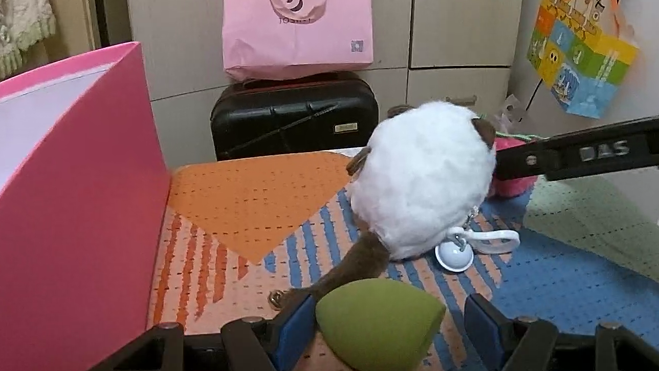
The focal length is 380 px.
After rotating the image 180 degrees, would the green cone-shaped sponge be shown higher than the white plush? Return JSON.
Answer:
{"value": "yes"}
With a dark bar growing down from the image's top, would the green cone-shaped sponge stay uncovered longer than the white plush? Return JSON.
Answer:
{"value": "yes"}
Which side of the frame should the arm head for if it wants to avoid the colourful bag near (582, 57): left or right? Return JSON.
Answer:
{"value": "left"}
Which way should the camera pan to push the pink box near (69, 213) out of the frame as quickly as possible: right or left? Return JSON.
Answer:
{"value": "right"}
